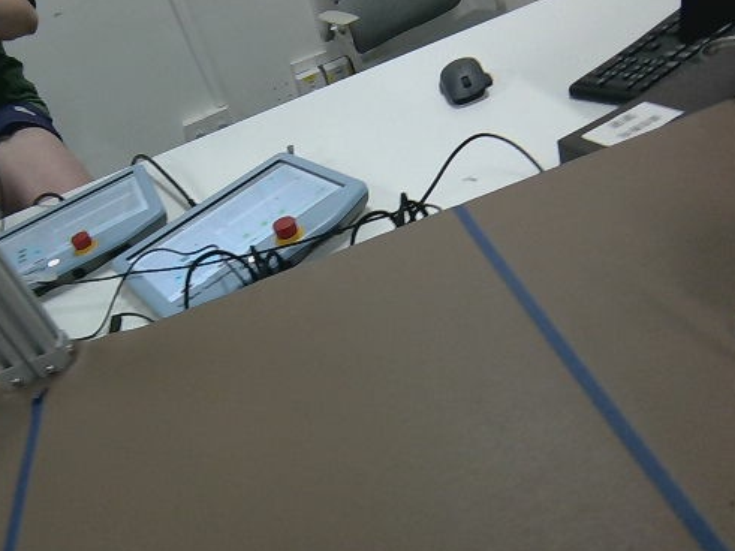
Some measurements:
Q: Keeping the keyboard at (617, 81) where it is, which way must the computer mouse be moved to reach it, right or left?
A: right
Q: Is the width of the computer mouse greater than 100 millimetres?
A: no
